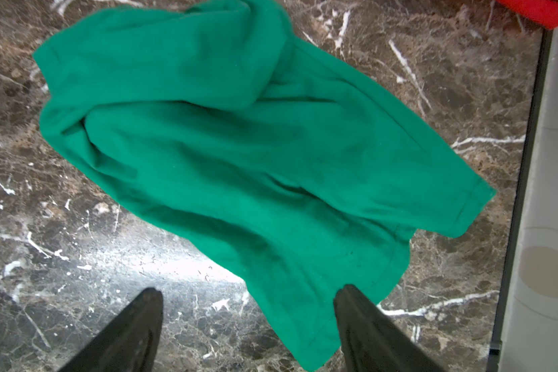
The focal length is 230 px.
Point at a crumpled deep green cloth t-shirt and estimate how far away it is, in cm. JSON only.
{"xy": [241, 144], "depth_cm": 21.7}
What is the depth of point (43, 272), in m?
0.235
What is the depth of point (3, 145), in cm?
22.8
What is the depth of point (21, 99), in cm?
22.7
